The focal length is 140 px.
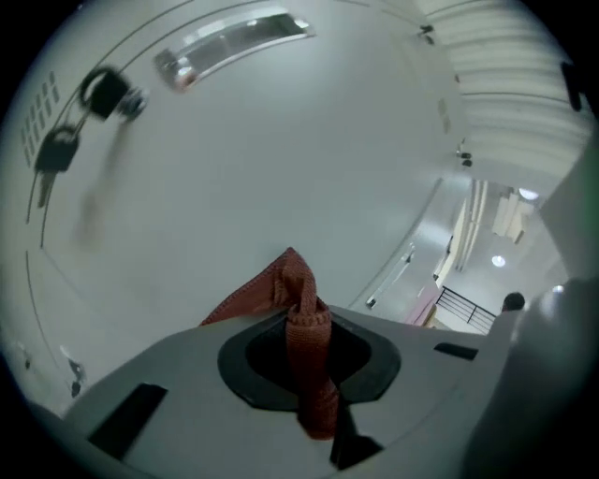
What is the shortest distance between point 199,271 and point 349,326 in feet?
0.309

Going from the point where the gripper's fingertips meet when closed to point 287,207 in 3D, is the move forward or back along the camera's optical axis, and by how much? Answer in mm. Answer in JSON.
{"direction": "back", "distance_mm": 23}

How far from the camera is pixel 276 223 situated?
88 mm

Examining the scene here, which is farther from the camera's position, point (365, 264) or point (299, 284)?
point (365, 264)

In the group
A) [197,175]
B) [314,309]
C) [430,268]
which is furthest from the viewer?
[430,268]

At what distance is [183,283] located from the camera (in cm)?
7.3

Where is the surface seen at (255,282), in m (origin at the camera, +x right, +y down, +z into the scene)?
(-0.035, 0.033, 0.102)

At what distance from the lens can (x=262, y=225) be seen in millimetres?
85

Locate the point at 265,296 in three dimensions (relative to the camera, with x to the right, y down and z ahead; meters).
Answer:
(-0.028, 0.044, 0.102)

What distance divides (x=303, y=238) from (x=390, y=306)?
24.0 centimetres

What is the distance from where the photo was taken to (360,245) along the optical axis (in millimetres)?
127

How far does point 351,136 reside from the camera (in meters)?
0.087

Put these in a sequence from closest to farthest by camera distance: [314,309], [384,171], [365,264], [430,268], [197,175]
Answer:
[197,175]
[314,309]
[384,171]
[365,264]
[430,268]

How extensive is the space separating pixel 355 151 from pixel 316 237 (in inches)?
2.83

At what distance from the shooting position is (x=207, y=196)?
6.6 centimetres

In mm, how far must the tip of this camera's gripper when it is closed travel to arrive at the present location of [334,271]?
35

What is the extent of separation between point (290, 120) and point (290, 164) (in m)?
0.027

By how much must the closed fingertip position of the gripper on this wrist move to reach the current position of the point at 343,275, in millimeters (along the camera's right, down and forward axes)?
(33, -18, 21)

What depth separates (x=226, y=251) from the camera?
80 millimetres

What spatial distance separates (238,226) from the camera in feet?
0.258

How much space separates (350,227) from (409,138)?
0.417 ft

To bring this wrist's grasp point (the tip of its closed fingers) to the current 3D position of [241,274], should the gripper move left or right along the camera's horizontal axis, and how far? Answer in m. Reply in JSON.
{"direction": "left", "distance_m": 0.048}

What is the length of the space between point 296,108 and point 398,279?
0.815 ft

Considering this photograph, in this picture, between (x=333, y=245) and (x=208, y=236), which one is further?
(x=333, y=245)

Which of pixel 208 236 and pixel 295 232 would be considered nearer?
pixel 208 236

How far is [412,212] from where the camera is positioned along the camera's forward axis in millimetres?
154

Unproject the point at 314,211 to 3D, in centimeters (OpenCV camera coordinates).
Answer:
(0.9, -1.9, 9.6)
